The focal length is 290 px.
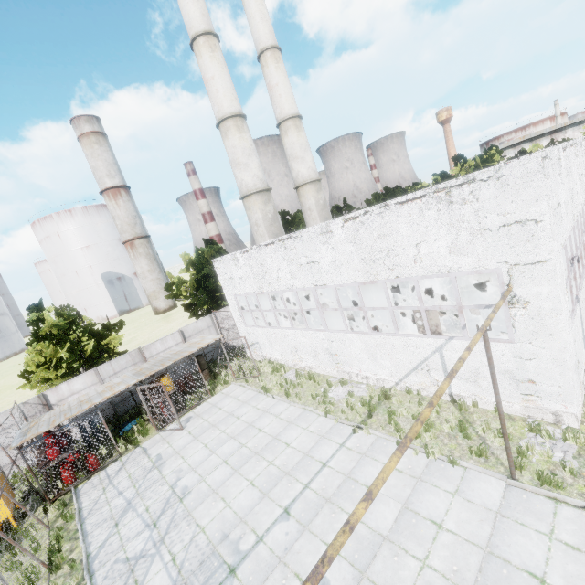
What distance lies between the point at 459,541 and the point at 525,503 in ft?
6.48

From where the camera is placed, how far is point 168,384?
17078 millimetres

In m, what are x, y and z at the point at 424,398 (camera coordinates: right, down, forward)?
(5.43, 4.38, 12.03)

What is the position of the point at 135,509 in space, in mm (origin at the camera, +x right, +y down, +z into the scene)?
(-6029, 8350, 11250)

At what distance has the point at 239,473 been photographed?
11297 mm

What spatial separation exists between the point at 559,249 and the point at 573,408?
467 cm

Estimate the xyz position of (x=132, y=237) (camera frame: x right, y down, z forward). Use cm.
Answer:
(-3369, -1168, 6178)

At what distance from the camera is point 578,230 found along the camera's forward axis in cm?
1186

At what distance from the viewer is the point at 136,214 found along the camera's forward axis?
62.8 m

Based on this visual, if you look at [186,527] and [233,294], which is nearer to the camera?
[186,527]

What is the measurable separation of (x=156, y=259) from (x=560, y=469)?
6944cm

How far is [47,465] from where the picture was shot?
1334 centimetres

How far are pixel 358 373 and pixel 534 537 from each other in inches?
330

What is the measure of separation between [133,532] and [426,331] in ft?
41.8

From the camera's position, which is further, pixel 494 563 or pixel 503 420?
pixel 503 420

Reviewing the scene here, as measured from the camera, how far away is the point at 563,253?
9438 mm

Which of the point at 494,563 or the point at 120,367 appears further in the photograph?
the point at 120,367

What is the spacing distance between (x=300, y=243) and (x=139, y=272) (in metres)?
59.6

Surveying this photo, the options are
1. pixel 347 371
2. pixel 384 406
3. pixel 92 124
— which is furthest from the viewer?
pixel 92 124

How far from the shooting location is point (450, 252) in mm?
9445

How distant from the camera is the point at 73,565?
962cm

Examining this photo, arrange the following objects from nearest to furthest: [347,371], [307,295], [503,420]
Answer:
[503,420]
[347,371]
[307,295]

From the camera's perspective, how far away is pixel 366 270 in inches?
472
